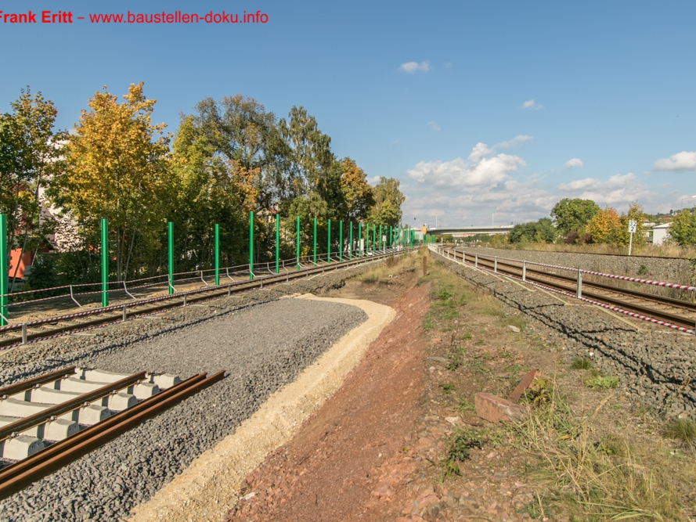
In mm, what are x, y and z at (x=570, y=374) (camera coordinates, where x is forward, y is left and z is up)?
(6277, -3303, -1686)

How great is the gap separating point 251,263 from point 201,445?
1738cm

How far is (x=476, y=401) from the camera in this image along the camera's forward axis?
529cm

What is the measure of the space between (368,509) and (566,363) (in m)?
4.34

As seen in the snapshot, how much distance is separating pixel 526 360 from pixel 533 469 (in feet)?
11.4

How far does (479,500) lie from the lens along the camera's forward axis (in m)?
3.60

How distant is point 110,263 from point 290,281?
31.2ft

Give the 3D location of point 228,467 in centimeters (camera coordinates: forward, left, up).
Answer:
(601, 168, -291)

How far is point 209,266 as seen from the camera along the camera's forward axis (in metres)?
28.4

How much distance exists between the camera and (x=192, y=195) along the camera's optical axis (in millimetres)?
26508

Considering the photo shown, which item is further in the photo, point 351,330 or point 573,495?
point 351,330

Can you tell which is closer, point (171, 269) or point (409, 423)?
point (409, 423)

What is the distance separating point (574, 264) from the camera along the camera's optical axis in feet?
91.2

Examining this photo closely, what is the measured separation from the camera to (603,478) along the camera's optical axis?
139 inches

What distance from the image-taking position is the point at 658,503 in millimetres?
3081

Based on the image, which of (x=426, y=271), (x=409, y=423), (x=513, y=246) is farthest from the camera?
(x=513, y=246)

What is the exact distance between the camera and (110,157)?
18.1m

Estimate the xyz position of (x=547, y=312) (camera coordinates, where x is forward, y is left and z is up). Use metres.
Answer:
(9.67, -4.57, -1.18)

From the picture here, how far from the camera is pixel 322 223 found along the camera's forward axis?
43.8 meters

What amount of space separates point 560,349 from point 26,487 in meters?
7.89

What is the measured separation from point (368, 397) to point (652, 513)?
5.46m

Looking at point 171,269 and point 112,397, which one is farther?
point 171,269

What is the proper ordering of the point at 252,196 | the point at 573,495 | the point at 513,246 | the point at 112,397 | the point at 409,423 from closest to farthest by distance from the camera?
the point at 573,495 < the point at 409,423 < the point at 112,397 < the point at 252,196 < the point at 513,246
